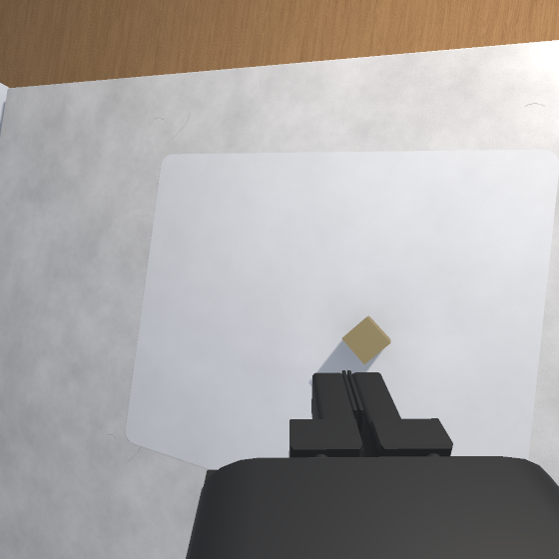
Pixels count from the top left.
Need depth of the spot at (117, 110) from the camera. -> Approx. 37 cm
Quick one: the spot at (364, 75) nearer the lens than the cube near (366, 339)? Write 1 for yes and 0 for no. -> 0
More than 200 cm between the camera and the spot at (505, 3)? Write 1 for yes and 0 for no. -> 0
